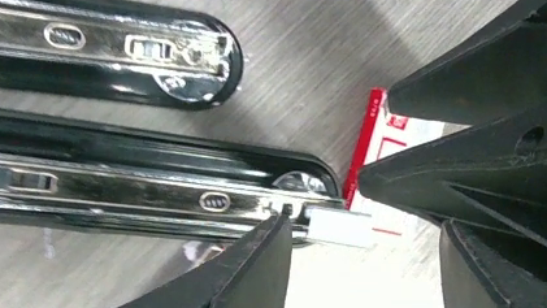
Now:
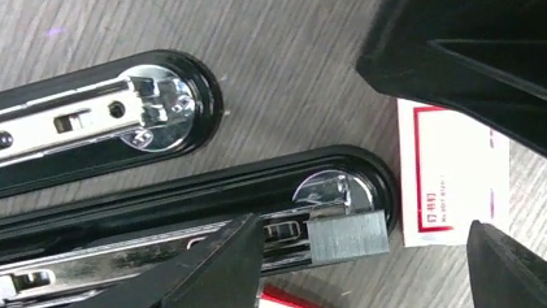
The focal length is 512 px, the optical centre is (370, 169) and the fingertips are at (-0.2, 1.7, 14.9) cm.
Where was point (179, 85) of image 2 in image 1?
[226, 53]
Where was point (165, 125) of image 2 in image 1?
[198, 80]
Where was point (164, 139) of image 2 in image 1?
[192, 91]
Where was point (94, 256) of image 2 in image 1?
[109, 178]
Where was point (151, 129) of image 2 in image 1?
[185, 78]
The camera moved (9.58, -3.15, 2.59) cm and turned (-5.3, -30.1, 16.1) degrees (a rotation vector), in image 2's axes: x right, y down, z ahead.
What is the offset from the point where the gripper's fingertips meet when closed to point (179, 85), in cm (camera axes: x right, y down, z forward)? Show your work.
Same point in image 1: (226, 53)
Lens distortion: small
With the camera's turn undone = (226, 53) rotated by (5.3, 30.1, -16.1) degrees = (464, 12)
Disparity in x = 464 - 179 = 285 px
Pixels from centre = 464 - 370 = 94 px
Depth = (focal length * move right - pixels from centre * move ahead) / disparity = (512 * 9.58 - 94 * 2.59) / 285 = (4904.96 - 243.46) / 285 = 4661.5 / 285 = 16.4 cm
Right of the camera = (x - centre x) * depth / focal length = (179 - 370) * 16.4 / 512 = -6.1 cm
Down from the camera = (y - centre y) * depth / focal length = (85 - 169) * 16.4 / 512 = -2.7 cm
From the fingertips = (right, down, depth) - fingertips = (-6.1, -2.7, 16.4) - (-0.2, 1.7, 14.9) = (-5.9, -4.4, 1.5) cm
Would closing now pinch that exact spot? no
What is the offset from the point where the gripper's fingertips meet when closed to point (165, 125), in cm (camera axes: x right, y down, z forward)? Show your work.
Same point in image 1: (198, 80)
Lens distortion: small
With the camera's turn undone = (198, 80) rotated by (5.3, 30.1, -16.1) degrees = (446, 48)
Disparity in x = 446 - 165 = 281 px
Pixels from centre = 446 - 370 = 76 px
Depth = (focal length * move right - pixels from centre * move ahead) / disparity = (512 * 9.58 - 76 * 2.59) / 281 = (4904.96 - 196.84) / 281 = 4708.12 / 281 = 16.8 cm
Right of the camera = (x - centre x) * depth / focal length = (165 - 370) * 16.8 / 512 = -6.7 cm
Down from the camera = (y - centre y) * depth / focal length = (125 - 169) * 16.8 / 512 = -1.4 cm
From the fingertips = (right, down, depth) - fingertips = (-6.7, -1.4, 16.8) - (-0.2, 1.7, 14.9) = (-6.5, -3.1, 1.9) cm
Would closing now pinch that exact spot? no
